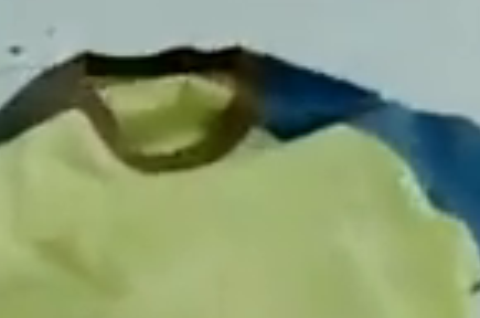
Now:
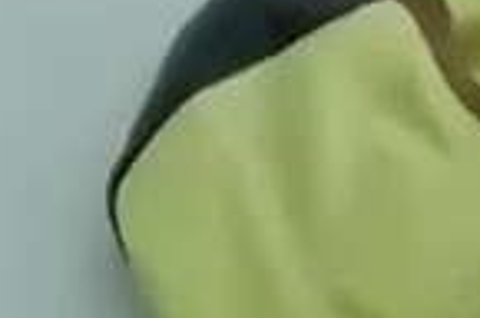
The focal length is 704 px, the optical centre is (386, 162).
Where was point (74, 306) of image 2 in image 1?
out of view
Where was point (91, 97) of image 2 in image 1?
out of view
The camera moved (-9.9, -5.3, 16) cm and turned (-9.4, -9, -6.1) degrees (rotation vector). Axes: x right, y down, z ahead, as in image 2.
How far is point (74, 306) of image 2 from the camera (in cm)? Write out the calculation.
Match in image 1: out of view, so can't triangulate
Estimated depth ~ 13.6 cm
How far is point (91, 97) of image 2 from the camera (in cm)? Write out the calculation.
Match in image 1: out of view, so can't triangulate
Estimated depth ~ 17.7 cm
